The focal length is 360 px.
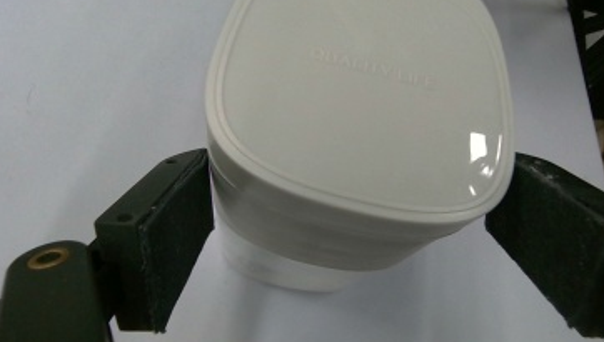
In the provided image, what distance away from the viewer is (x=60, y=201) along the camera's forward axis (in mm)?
173

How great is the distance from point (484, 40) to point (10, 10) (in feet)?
0.84

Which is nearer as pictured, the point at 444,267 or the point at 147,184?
the point at 147,184

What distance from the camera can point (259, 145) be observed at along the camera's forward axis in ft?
0.24

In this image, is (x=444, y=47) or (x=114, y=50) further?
(x=114, y=50)

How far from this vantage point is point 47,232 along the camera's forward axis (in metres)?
0.17

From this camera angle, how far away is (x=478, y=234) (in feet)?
0.65

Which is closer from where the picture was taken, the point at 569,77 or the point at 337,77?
the point at 337,77

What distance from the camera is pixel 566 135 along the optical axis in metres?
0.24

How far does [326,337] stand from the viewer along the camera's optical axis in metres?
0.17

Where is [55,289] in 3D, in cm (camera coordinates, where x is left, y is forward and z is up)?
(3.9, 5.9, -1.9)

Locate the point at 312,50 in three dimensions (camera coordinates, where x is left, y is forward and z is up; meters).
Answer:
(-0.003, 0.082, 0.027)

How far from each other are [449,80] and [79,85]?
19.7 centimetres

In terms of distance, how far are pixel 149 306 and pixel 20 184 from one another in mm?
146

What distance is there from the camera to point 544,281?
0.08 meters

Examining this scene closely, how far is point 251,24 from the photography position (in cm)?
8.3

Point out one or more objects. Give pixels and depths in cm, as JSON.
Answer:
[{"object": "rounded-square lid", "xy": [361, 90], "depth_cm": 8.0}]
